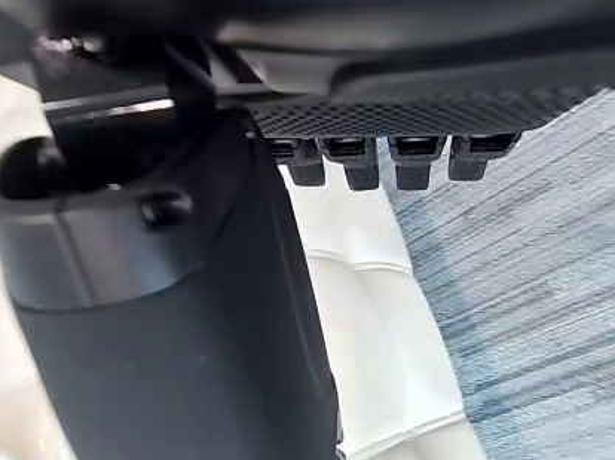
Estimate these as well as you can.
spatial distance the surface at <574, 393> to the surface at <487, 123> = 24.1 inches
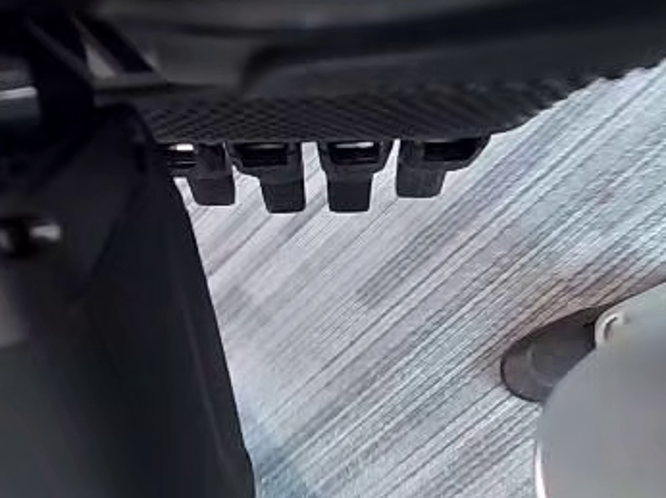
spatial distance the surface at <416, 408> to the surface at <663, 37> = 21.6 inches
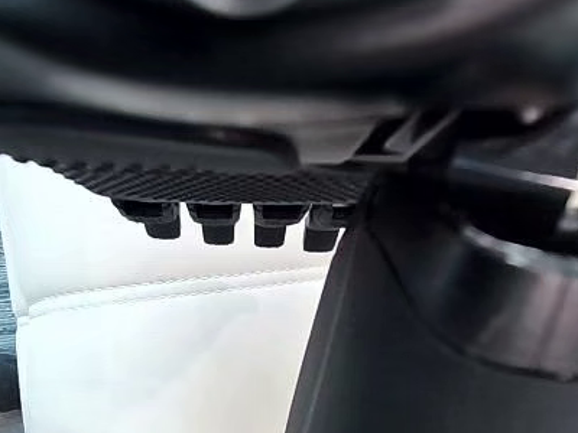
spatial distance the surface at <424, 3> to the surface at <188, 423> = 8.4 inches
